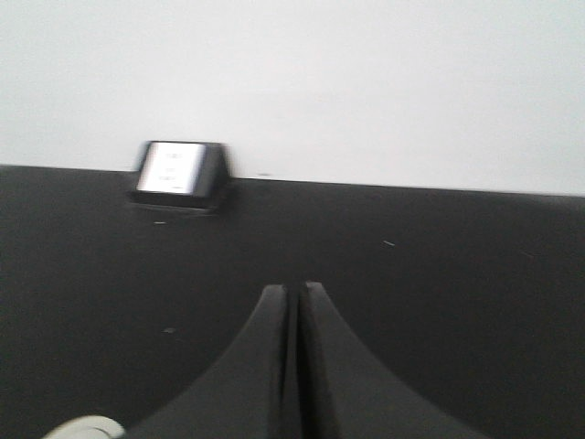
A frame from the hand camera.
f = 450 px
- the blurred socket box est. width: 15.6 cm
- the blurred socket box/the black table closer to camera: the black table
